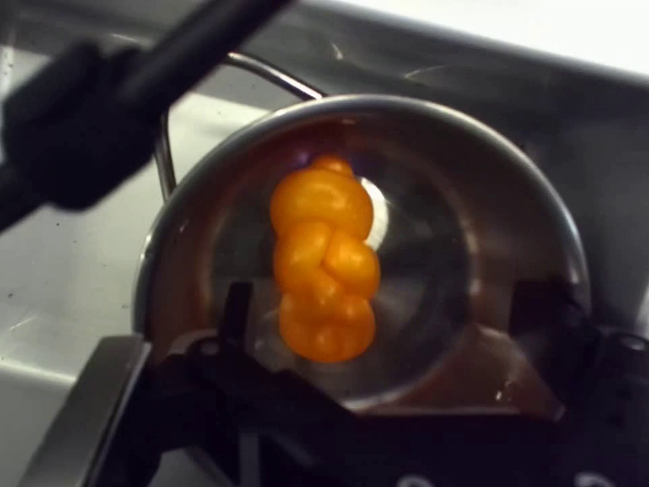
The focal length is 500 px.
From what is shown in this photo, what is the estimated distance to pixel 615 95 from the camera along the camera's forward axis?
0.14 metres

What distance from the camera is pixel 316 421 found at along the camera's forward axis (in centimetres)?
8.4

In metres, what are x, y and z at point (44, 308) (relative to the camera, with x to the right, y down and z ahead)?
(-0.121, 0.028, 0.209)

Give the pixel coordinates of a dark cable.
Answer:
(92, 122)

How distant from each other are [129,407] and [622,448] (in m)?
0.09

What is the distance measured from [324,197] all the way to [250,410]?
86 millimetres

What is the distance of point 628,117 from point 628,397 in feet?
0.29

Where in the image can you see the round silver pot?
[384,101]

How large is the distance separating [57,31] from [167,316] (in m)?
0.13

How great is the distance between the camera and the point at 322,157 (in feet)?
0.55

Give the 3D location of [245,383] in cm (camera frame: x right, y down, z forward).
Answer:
(-1.5, 2.7, 9.6)

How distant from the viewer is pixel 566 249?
136mm

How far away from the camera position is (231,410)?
0.10 m

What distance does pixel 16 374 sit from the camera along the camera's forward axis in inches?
8.32

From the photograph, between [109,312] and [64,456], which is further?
[109,312]

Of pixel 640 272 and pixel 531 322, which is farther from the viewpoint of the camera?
pixel 531 322

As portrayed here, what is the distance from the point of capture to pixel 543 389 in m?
0.15

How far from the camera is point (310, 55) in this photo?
187 millimetres
